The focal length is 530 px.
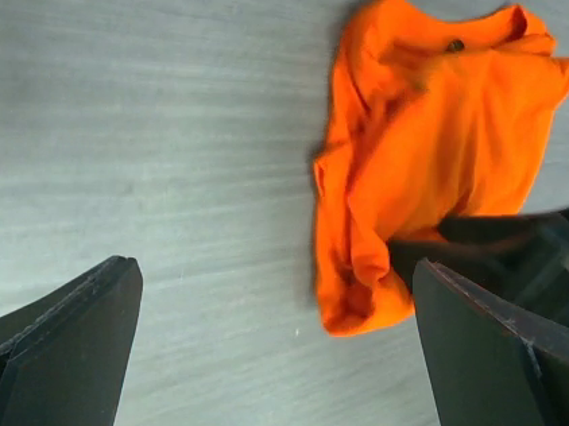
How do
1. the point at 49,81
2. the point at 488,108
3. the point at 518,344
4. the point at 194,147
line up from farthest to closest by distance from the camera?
the point at 488,108 → the point at 194,147 → the point at 49,81 → the point at 518,344

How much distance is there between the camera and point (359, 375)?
39.9cm

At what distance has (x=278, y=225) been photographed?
29.9 cm

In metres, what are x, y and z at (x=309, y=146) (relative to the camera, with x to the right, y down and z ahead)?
(0.014, -0.037, 0.294)

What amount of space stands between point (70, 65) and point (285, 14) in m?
0.11

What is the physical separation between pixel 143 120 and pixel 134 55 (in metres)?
0.03

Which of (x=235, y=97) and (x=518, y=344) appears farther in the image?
(x=235, y=97)

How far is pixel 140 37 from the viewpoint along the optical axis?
217mm

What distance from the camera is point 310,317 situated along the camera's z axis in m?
0.34

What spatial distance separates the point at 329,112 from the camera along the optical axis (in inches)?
11.59

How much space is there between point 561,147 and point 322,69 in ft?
1.04

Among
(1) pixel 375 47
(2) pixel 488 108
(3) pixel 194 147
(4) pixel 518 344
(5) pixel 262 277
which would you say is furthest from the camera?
(2) pixel 488 108

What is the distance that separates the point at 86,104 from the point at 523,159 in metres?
0.32

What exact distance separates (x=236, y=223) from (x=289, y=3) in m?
0.11

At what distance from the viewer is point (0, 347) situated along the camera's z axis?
8.2 cm

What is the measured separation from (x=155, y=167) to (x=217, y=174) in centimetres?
3.4

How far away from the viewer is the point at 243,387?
0.32 meters

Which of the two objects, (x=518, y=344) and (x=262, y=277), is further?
(x=262, y=277)

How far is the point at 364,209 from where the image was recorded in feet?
1.00

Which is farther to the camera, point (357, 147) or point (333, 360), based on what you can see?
point (333, 360)

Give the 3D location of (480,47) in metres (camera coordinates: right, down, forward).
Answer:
(0.134, -0.113, 0.356)

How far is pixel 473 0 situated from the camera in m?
0.34

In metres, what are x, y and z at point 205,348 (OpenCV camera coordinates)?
(-0.043, 0.075, 0.294)
